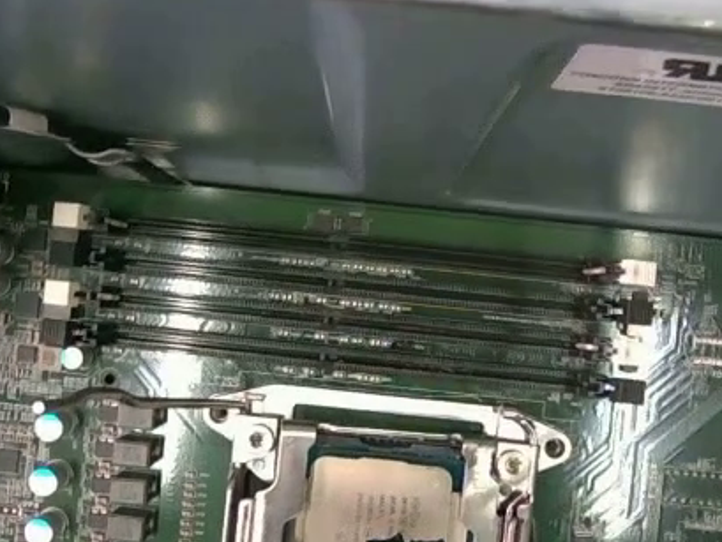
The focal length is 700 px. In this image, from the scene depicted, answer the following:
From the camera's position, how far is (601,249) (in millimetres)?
196

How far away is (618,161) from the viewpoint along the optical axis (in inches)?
5.29

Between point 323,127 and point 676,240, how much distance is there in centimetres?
11.6

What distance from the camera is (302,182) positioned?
7.62 inches

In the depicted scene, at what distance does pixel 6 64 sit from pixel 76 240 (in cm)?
6.8

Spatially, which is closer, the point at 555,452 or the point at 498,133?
the point at 498,133

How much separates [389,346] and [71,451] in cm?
9.6

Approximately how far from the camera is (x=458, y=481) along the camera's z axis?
18.8cm

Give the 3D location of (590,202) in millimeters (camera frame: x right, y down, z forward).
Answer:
(59, -17, 179)

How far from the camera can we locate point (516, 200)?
0.610ft

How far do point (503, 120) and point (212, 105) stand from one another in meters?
0.06

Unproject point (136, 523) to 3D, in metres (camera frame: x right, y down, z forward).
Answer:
(-0.062, 0.070, 0.189)

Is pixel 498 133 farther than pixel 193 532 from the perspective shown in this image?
No

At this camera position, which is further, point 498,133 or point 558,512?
point 558,512

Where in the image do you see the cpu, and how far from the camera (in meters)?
(350,500), 0.187 meters

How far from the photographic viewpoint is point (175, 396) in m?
0.20

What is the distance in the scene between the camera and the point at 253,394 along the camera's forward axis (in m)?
0.20

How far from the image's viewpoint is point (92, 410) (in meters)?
0.20
